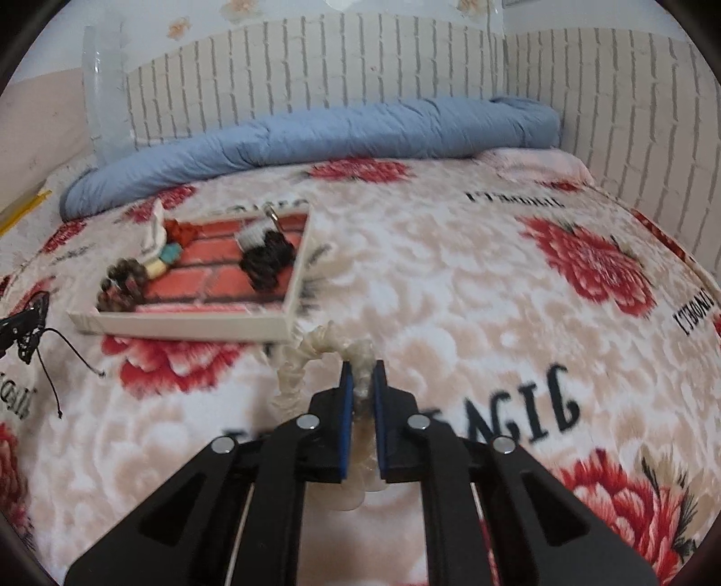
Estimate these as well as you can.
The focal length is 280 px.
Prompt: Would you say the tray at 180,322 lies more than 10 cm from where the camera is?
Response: Yes.

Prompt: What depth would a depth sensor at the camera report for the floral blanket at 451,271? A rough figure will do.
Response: Approx. 30 cm.

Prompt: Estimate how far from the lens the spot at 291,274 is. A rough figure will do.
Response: Approx. 31 cm.

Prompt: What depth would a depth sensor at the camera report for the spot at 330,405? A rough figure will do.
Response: Approx. 9 cm.

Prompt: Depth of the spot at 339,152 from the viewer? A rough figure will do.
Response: Approx. 72 cm.

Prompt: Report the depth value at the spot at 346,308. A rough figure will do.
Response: Approx. 27 cm.

